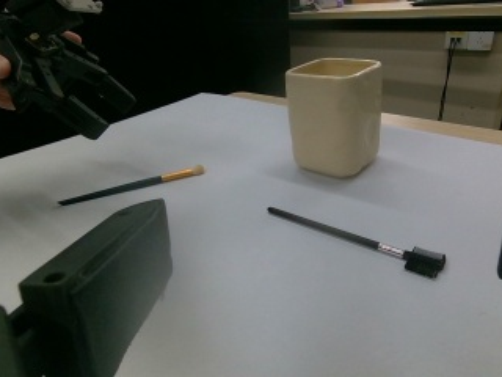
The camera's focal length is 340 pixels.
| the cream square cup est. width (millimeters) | 98 |
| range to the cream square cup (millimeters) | 314 |
